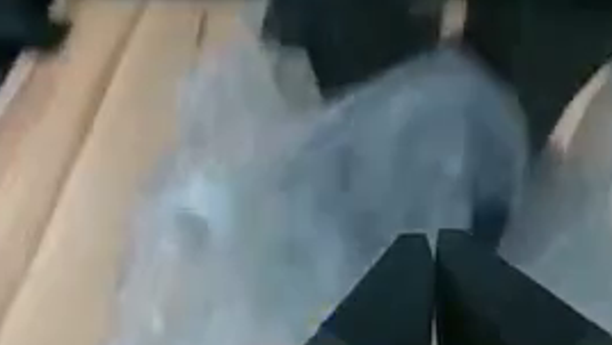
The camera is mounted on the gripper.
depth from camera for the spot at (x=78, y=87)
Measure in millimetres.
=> 382 mm
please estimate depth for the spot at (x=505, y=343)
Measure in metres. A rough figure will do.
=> 0.07 m
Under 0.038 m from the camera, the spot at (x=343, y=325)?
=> No
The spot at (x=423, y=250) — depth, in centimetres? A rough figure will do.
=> 10 cm
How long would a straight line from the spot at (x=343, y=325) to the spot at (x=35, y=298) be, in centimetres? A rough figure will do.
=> 25 cm
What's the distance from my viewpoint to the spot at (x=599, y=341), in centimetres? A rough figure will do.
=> 7 cm
